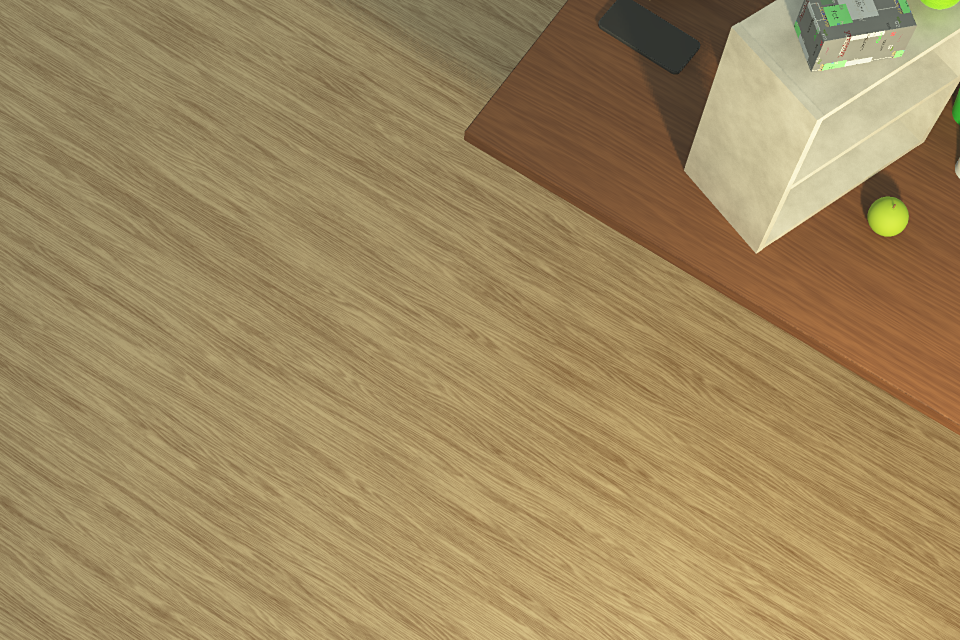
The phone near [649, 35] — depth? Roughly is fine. ~2.5 meters
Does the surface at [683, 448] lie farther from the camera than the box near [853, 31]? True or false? true
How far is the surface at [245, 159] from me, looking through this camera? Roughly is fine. ~3.3 meters
